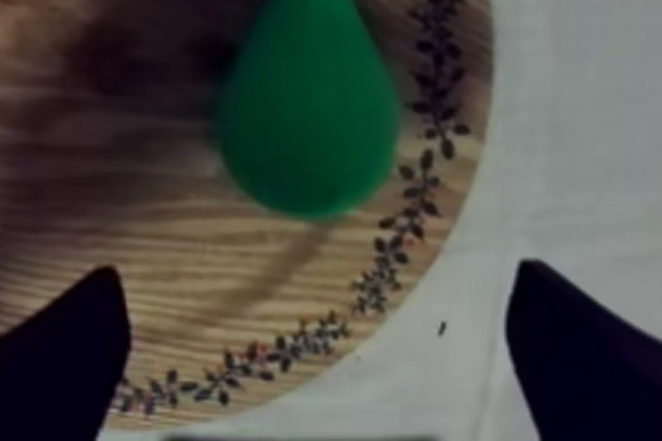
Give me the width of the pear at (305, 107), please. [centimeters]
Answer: 5.6cm
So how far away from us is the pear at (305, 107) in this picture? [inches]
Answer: 7.0in
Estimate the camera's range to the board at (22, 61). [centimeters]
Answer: 19.6cm
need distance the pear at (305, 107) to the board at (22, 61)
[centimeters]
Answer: 10.9cm
